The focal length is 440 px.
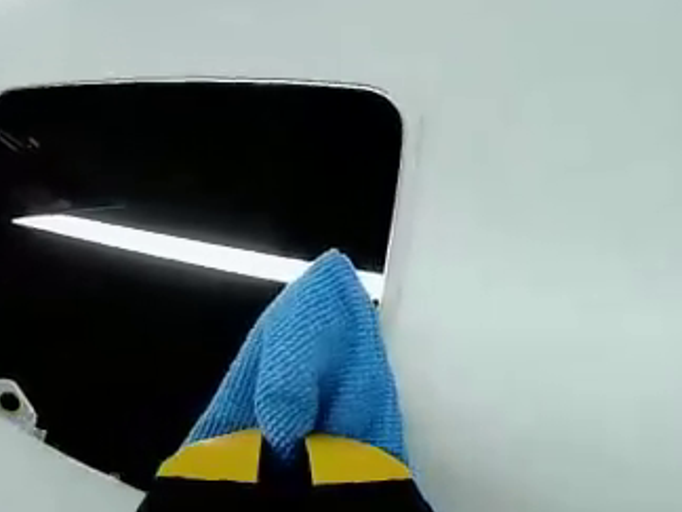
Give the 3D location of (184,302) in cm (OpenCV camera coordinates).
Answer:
(-5.2, 1.6, 14.2)

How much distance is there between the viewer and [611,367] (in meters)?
0.13

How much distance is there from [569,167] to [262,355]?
0.12m

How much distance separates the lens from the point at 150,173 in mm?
156

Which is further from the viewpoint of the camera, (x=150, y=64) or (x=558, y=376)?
(x=150, y=64)

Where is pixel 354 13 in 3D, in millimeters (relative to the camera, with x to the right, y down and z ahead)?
(10, -103, 171)

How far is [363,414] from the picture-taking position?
0.351ft

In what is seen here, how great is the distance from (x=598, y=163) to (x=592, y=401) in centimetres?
8.4

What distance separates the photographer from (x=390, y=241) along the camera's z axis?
142 mm

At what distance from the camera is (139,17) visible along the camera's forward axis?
0.19 meters

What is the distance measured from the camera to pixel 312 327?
10.9 cm

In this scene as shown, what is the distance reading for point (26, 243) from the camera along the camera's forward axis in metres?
0.15

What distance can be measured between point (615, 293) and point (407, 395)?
0.269 feet

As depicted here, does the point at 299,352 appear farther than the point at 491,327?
No

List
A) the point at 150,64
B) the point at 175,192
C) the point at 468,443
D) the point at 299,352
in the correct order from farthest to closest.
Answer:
the point at 150,64 > the point at 175,192 > the point at 468,443 > the point at 299,352

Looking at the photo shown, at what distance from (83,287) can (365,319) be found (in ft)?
0.35

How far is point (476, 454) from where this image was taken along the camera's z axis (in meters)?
0.13

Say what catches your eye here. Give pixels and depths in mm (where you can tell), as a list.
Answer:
- blue cleaning cloth (304, 365): 104 mm
- white worktop (615, 144): 147 mm
- dark mirror (163, 237)
